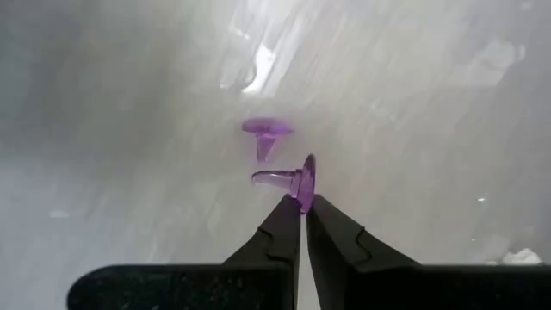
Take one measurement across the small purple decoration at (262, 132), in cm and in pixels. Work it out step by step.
Actual span ≈ 1.7 cm
Edges: (249, 119), (273, 143)
Span in pixels = √((273 - 249)² + (143 - 119)²) = 34 px
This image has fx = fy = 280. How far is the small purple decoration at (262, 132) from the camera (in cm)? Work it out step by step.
Distance = focal length × actual span / span in pixels = 280 × 1.7 / 34 = 14.0 cm
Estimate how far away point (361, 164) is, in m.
0.158
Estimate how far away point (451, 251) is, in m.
0.204
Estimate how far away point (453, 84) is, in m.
0.164
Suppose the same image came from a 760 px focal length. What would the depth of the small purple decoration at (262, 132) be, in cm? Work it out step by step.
Distance = focal length × actual span / span in pixels = 760 × 1.7 / 34 = 38.0 cm
